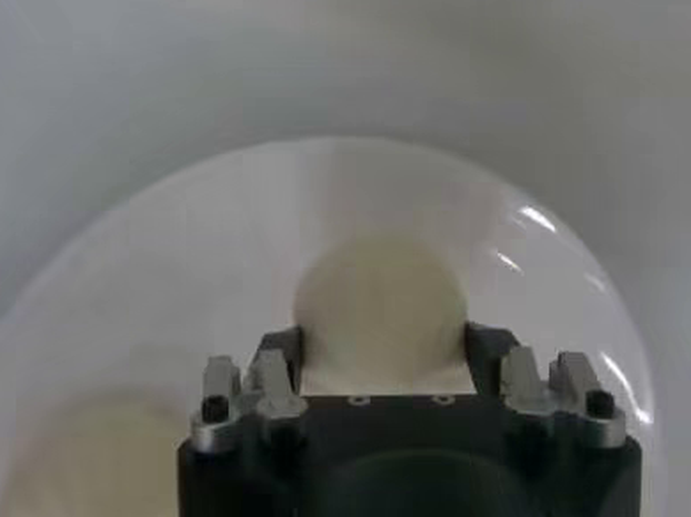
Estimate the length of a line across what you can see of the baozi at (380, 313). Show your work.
Actual size ≈ 6.7 cm
Endpoints: (295, 319), (466, 309)
Size in the image = √((466 − 295)² + (319 − 309)²) = 171 px
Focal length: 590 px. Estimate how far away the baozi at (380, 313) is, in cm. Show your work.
Distance from the camera = focal length × actual size / size in the image = 590 × 6.7 / 171 = 23.1 cm
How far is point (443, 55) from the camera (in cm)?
26.8
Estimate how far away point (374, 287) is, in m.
0.229
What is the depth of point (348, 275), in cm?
23.0
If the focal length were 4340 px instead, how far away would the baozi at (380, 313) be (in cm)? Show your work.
Distance from the camera = focal length × actual size / size in the image = 4340 × 6.7 / 171 = 170.0 cm
